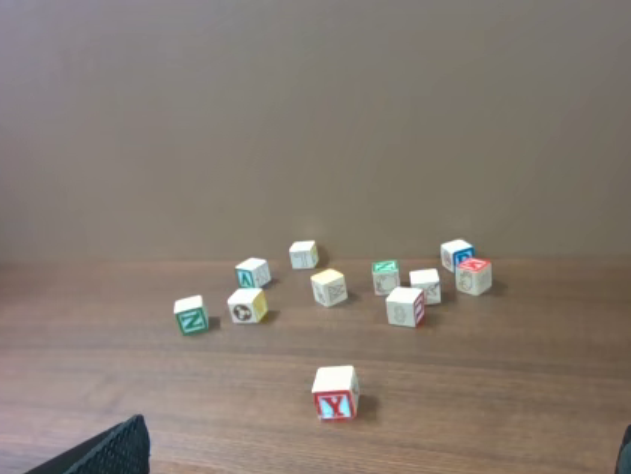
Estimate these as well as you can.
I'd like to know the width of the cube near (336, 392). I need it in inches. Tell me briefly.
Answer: Width-wise, the cube near (336, 392) comes in at 1.4 inches.
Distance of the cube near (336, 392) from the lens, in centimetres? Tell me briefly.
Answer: The cube near (336, 392) appears at a camera distance of 37.6 centimetres.
